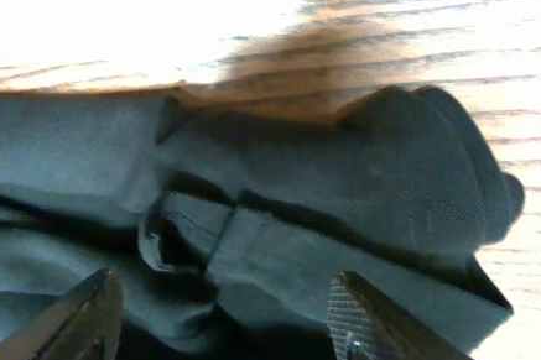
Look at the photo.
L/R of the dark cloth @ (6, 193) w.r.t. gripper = Left
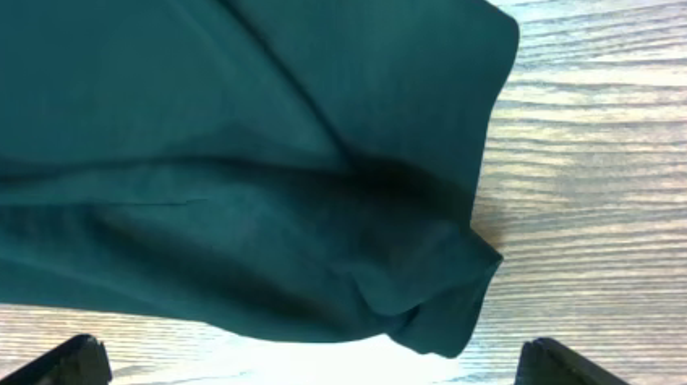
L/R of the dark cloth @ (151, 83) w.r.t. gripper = Left
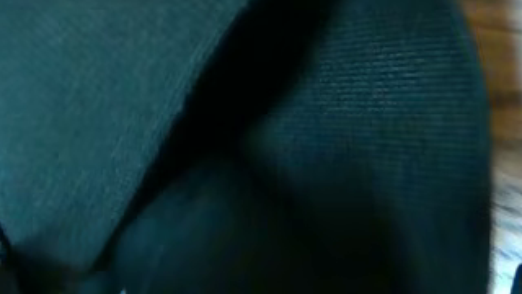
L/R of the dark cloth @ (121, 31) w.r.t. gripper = Left
